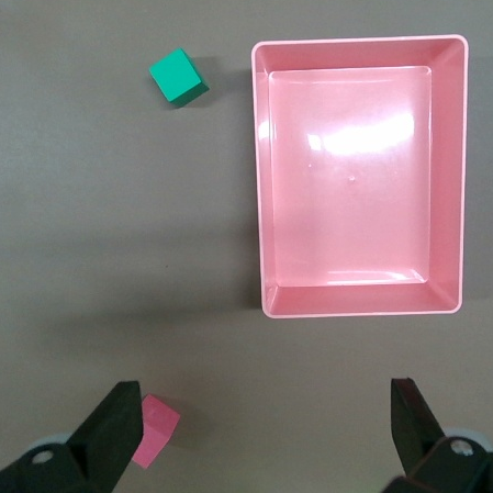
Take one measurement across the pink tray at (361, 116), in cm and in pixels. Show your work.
True size ≈ 32.1 cm
Edge pixels: (359, 39), (368, 314)
Size in pixels = sqrt((368 - 359)^2 + (314 - 39)^2) = 275 px
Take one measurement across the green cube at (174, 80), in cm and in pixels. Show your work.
True size ≈ 4.9 cm
Edge pixels: (161, 89), (194, 68)
Size in pixels = sqrt((194 - 161)^2 + (89 - 68)^2) = 39 px
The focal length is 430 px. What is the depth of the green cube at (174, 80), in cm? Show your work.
Depth = focal length * true size / size in pixels = 430 * 4.9 / 39 = 54.0 cm
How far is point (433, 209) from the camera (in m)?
0.58
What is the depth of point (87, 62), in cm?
57.0
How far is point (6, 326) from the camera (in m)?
0.63
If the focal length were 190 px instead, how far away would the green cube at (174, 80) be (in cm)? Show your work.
Depth = focal length * true size / size in pixels = 190 * 4.9 / 39 = 23.9 cm
